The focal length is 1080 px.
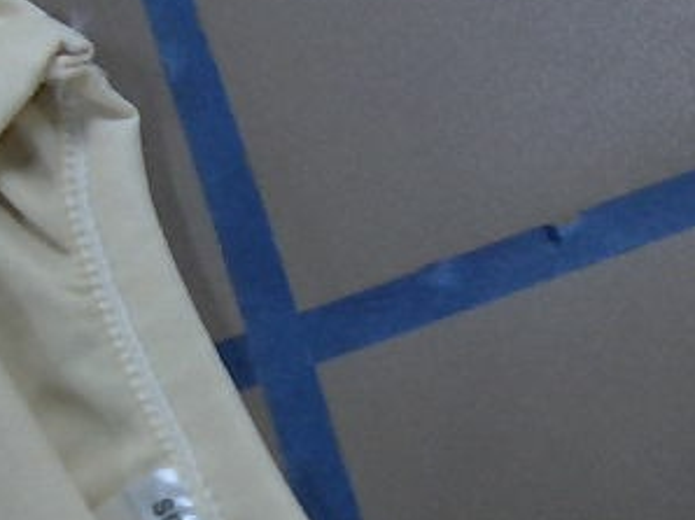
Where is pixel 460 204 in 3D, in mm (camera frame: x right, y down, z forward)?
(20, -10, 192)

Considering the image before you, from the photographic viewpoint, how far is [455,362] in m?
0.18

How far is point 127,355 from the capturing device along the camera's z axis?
0.19 metres

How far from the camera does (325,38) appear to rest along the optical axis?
20.8 centimetres

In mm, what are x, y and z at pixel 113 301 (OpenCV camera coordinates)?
(-41, 8, 193)

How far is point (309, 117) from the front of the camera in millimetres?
204

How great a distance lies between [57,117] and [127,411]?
0.06 m

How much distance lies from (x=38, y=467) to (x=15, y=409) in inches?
0.44

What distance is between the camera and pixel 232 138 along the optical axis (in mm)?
206

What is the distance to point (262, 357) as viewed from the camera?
19.1cm

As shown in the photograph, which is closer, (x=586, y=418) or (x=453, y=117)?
(x=586, y=418)

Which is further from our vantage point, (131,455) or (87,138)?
(87,138)

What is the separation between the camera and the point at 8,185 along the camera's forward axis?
0.20m

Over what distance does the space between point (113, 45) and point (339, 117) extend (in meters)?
0.05

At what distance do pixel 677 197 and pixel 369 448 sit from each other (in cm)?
6.9

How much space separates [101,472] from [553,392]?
7.8cm

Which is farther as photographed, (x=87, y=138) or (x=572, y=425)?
(x=87, y=138)

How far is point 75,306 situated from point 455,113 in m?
0.08

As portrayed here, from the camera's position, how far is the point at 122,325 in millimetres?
192

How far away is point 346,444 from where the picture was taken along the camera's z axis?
0.18 meters

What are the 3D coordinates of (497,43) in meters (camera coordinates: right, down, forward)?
(0.028, -0.040, 0.201)
